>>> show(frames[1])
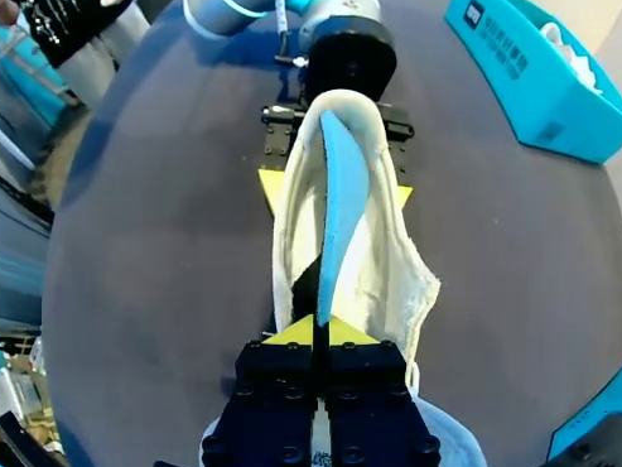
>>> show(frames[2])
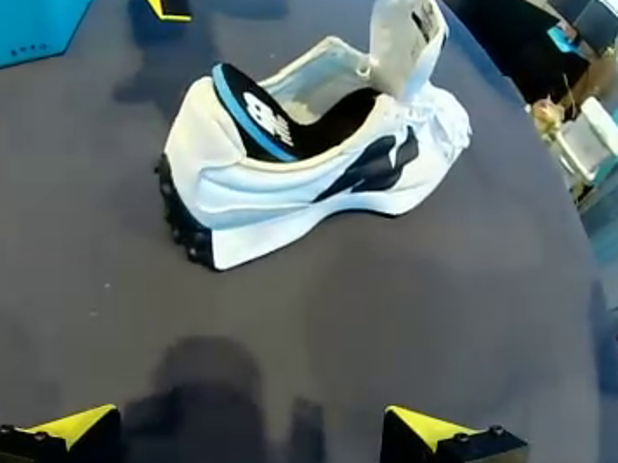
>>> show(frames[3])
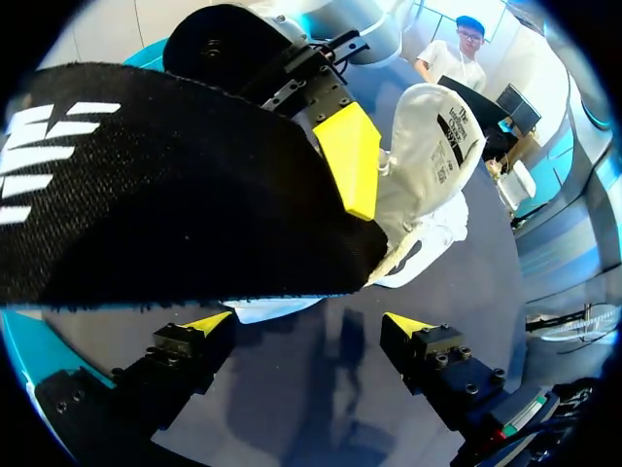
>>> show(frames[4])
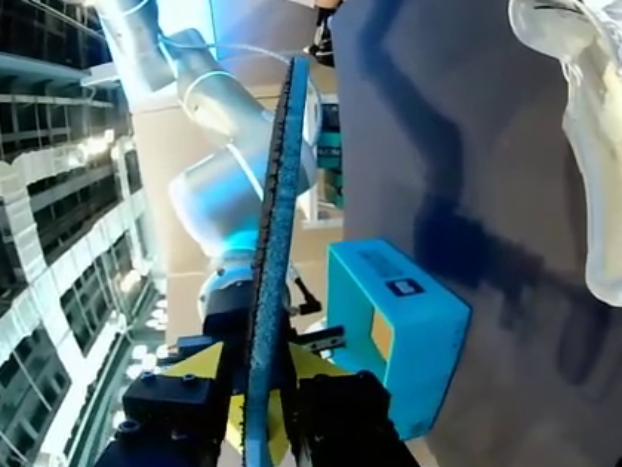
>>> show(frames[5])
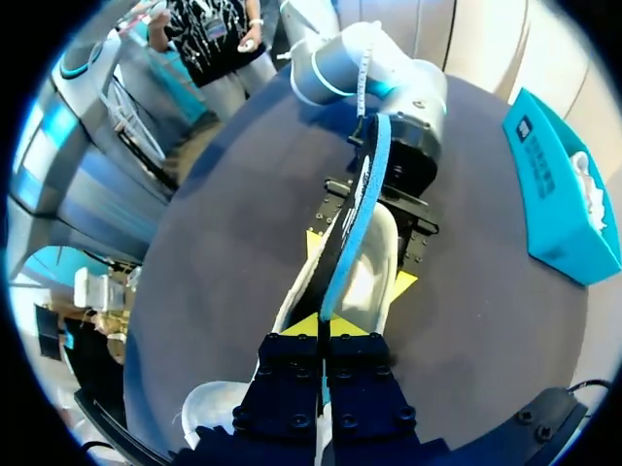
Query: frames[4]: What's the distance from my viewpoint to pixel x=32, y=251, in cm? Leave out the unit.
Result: 315.7
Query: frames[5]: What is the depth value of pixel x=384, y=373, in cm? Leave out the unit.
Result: 6.5
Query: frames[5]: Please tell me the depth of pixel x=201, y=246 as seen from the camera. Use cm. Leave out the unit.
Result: 27.1
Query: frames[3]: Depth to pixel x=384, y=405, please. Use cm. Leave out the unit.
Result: 15.1
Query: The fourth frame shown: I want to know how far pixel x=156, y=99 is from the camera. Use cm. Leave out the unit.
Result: 190.3
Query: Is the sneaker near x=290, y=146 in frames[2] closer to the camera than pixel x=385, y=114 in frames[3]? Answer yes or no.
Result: Yes.
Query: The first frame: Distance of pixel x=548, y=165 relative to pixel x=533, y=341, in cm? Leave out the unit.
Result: 25.4
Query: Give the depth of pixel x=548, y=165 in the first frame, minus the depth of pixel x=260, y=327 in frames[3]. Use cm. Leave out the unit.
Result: 9.1
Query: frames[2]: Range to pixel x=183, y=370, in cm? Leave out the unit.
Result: 21.0
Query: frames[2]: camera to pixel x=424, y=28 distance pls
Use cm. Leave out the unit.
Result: 19.5
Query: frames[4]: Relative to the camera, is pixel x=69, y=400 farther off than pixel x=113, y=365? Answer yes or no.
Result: No.
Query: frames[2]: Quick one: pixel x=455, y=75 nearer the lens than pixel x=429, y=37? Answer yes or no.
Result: No.
